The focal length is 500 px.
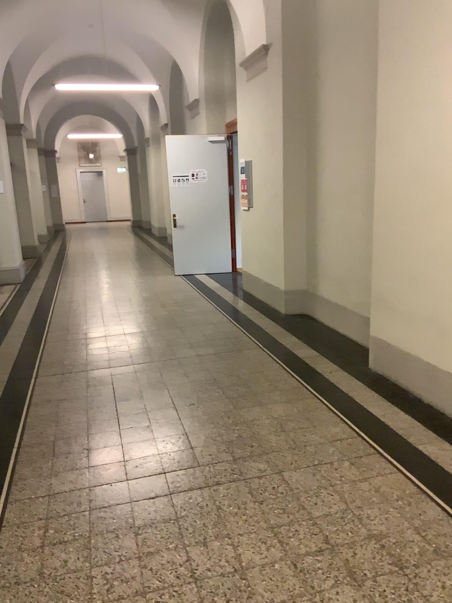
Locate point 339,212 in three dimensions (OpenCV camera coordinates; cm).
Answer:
(113, -82, 495)

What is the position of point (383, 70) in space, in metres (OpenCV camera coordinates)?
(1.14, -1.62, 3.60)

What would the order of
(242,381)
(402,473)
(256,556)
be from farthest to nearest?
(242,381) > (402,473) > (256,556)

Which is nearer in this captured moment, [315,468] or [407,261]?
[315,468]

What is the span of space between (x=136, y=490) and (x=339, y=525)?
103cm

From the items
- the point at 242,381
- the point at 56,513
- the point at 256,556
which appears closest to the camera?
the point at 256,556

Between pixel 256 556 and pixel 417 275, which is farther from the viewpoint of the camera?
pixel 417 275

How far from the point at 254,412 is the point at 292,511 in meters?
1.07

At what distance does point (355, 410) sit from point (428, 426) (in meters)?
0.47

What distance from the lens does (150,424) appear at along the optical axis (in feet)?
10.8

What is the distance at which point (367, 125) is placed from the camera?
4359 mm

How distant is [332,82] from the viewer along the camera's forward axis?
477 centimetres

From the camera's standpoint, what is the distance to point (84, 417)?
11.2 feet

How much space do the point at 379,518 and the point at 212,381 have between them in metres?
1.88

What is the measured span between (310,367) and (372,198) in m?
1.51

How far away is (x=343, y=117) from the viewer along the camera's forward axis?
465cm

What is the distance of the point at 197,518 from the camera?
2.36m

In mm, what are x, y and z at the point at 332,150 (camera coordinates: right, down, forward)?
(1054, -1420, 4918)

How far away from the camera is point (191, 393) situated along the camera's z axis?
376 cm

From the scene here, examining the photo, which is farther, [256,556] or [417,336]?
[417,336]

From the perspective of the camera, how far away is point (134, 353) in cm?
468

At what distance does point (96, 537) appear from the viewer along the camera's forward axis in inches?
88.3

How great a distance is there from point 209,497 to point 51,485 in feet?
2.80
